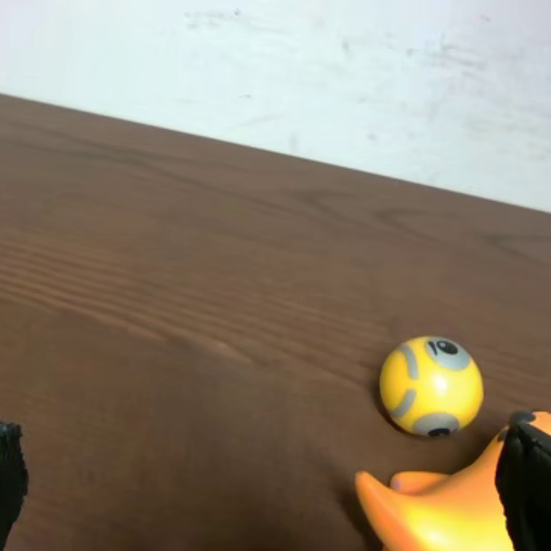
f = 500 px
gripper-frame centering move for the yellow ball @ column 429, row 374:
97mm right; 97mm down.
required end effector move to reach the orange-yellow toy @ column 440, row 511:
77mm right; 104mm down; 69mm forward.
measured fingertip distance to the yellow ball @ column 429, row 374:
204mm.
